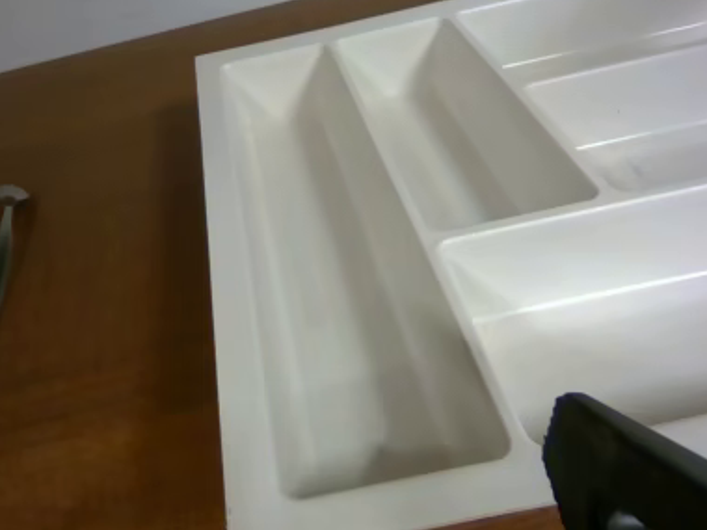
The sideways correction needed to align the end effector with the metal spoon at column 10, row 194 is 0.18 meters left.
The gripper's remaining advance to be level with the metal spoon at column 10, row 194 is 0.32 meters.
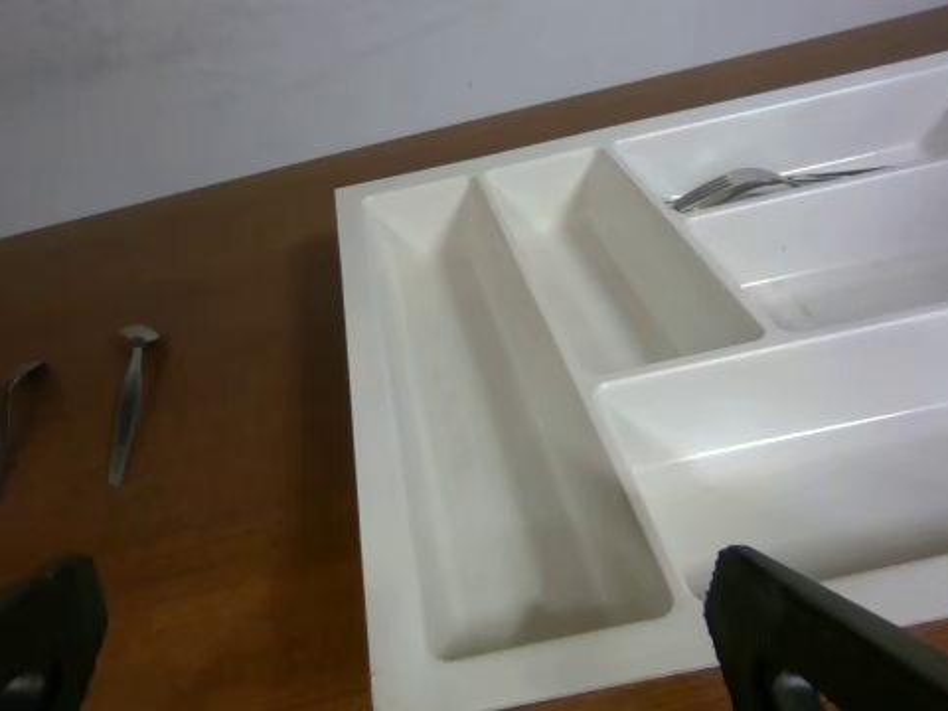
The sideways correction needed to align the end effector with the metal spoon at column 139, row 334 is 0.18 meters left.
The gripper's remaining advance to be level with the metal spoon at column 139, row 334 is 0.32 meters.
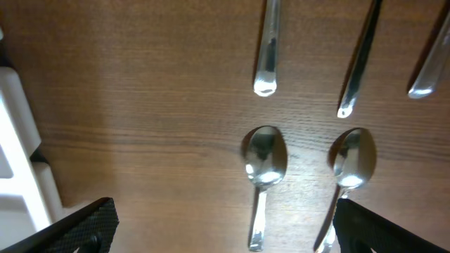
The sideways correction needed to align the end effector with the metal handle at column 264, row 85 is 0.04 meters right.
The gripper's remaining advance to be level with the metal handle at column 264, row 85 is 0.13 meters.
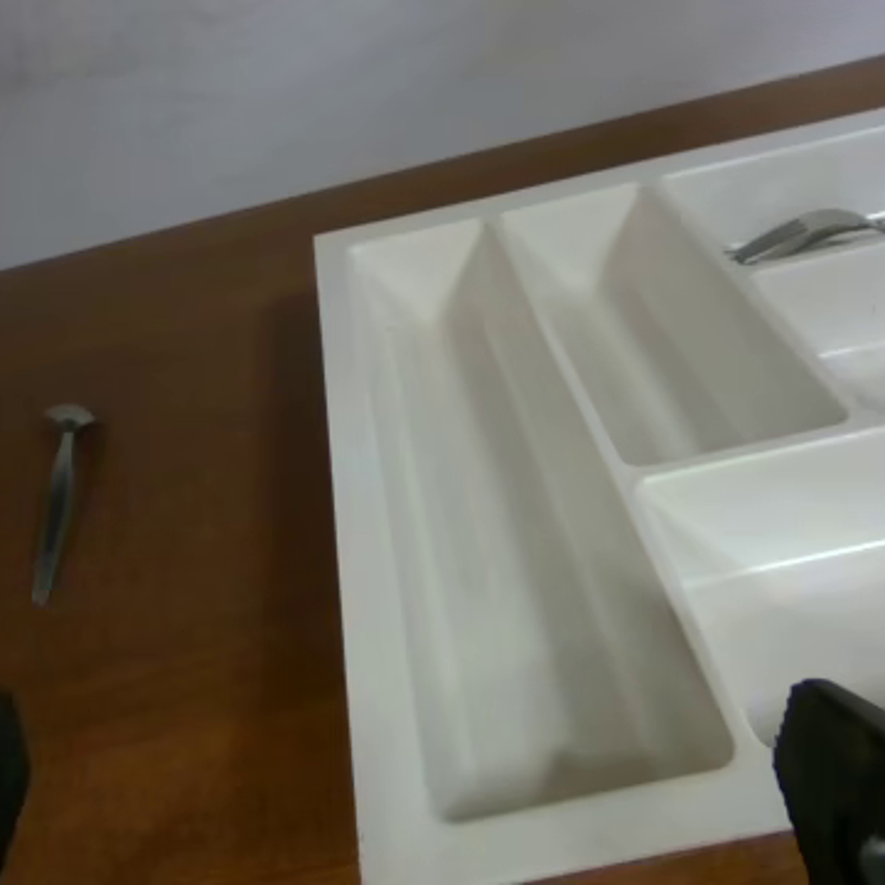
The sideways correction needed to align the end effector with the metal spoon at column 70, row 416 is 0.18 meters left.
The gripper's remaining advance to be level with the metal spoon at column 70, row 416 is 0.32 meters.
